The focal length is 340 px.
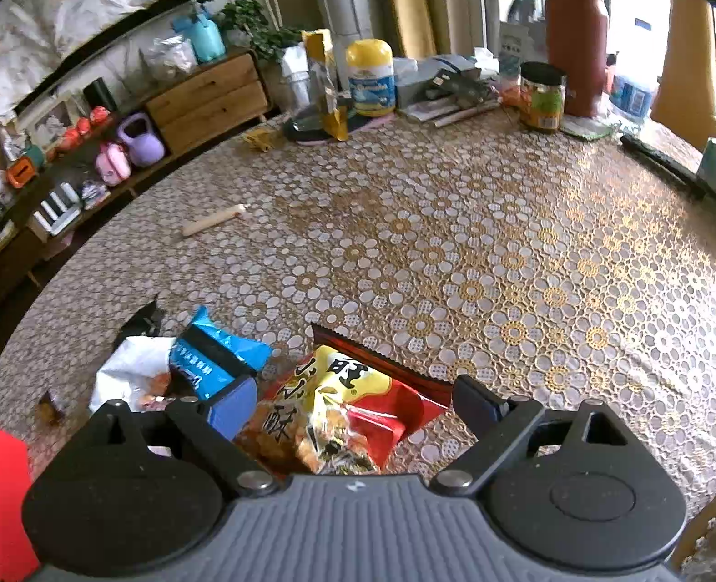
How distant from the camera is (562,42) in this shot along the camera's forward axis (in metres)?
0.316

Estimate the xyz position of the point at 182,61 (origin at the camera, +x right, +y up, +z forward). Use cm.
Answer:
(-75.3, 99.6, 107.8)

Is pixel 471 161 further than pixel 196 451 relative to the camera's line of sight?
Yes

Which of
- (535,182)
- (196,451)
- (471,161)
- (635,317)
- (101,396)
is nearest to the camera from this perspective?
(196,451)

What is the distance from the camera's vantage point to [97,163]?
1.146m

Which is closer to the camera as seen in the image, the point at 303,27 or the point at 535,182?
the point at 535,182

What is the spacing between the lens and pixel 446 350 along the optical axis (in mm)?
227

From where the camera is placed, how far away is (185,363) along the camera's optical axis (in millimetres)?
214

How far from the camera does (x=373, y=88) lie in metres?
0.397

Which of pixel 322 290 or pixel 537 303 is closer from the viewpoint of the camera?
pixel 537 303

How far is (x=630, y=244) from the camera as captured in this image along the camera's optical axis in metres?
0.247

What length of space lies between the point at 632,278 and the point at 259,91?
5.180 feet

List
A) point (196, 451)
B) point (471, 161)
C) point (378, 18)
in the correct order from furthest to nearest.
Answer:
point (378, 18) → point (471, 161) → point (196, 451)

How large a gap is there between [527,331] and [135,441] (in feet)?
0.778

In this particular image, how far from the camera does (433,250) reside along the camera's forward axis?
0.282 meters

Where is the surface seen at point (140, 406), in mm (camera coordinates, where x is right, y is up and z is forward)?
(-158, -83, 201)

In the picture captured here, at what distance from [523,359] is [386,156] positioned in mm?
276

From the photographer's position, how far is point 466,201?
311 mm

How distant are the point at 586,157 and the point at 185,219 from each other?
509mm

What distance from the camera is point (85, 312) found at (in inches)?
12.77

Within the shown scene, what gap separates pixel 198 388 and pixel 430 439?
0.157 m

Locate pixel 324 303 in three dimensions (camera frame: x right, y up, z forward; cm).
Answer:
(-2.6, -1.0, 26.9)

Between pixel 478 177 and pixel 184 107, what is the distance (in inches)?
55.67
